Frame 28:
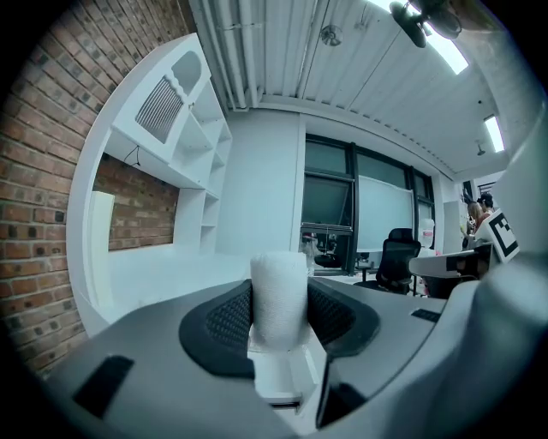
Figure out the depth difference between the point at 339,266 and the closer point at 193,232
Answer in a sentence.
Subtracting the depth of the point at 193,232 from that of the point at 339,266 gives 1.03 m.
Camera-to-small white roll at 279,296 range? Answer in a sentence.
The small white roll at 279,296 has a depth from the camera of 0.08 m.
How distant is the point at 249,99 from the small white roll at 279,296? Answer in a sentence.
The distance from the small white roll at 279,296 to the point at 249,99 is 1.89 m.
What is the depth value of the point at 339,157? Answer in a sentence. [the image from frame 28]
From where the picture was taken, the point at 339,157 is about 1.91 m away.
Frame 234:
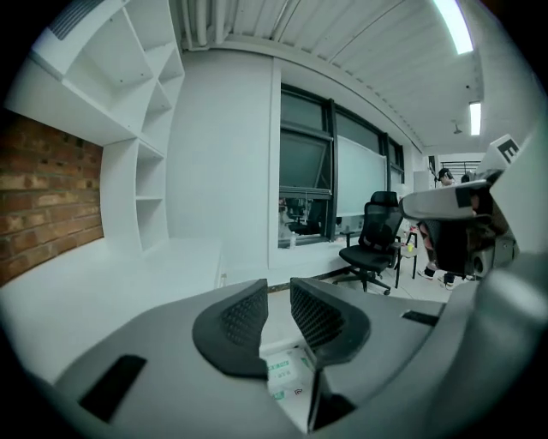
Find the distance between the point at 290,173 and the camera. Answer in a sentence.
The point at 290,173 appears at a camera distance of 1.48 m.
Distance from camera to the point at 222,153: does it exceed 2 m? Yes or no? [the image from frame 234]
No
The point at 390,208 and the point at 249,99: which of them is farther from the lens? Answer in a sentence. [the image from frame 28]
Seen from the camera, of the point at 390,208 and the point at 249,99 the further one is the point at 390,208.
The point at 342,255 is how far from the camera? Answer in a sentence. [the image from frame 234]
The z-distance from the camera to the point at 342,255 is 1.22 m.
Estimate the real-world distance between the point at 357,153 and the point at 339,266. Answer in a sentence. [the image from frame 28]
Between the point at 357,153 and the point at 339,266, the distance is 1.90 m.
